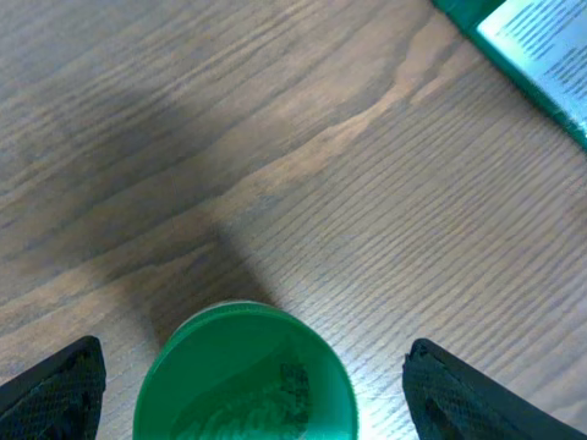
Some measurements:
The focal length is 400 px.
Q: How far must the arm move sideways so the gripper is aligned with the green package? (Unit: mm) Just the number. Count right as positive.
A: +176
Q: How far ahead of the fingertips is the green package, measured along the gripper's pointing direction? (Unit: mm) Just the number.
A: 175
